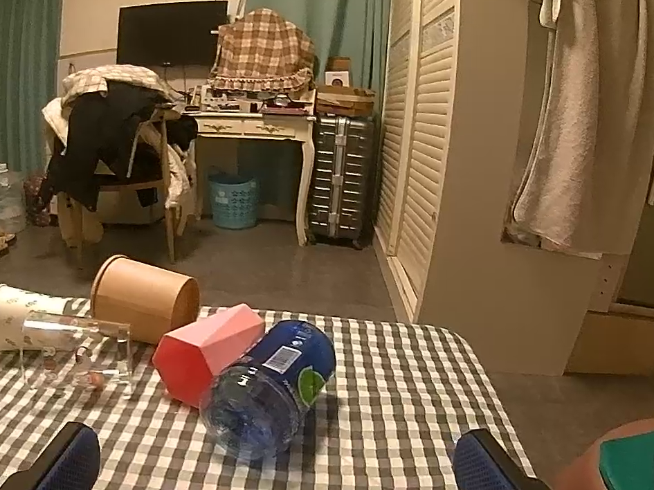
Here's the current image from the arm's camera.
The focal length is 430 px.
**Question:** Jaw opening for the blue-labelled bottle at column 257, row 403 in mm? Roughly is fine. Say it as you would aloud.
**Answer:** fifty-nine millimetres

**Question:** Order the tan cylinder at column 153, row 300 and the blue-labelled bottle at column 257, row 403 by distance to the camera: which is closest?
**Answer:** the blue-labelled bottle

